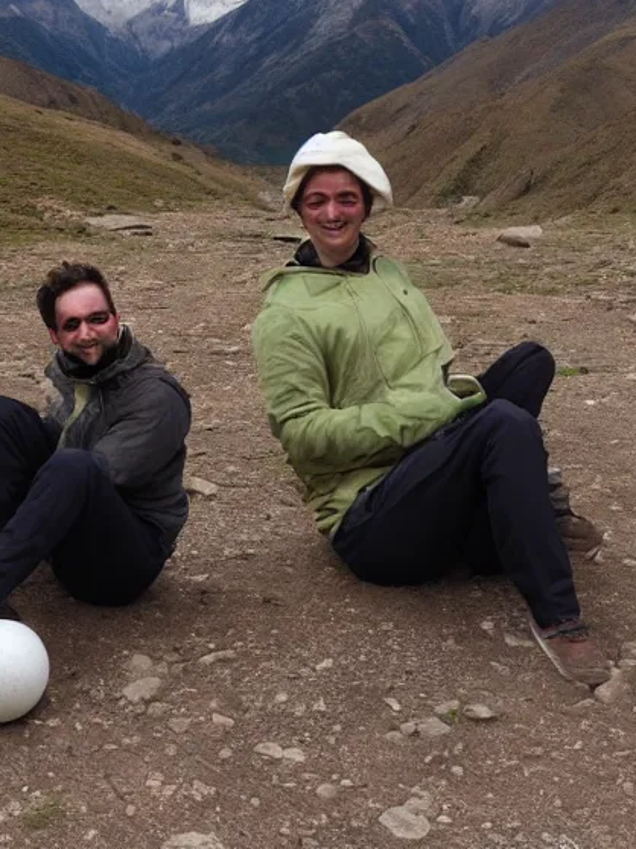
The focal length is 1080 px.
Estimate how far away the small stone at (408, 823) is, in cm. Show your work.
Edges: (381, 813), (428, 834)
Physical span: about 17.5 cm
Apparent span = sqrt((428 - 381)^2 + (834 - 813)^2) = 51 px
Distance = focal length * physical span / apparent span = 1080 * 17.5 / 51 = 370.6 cm
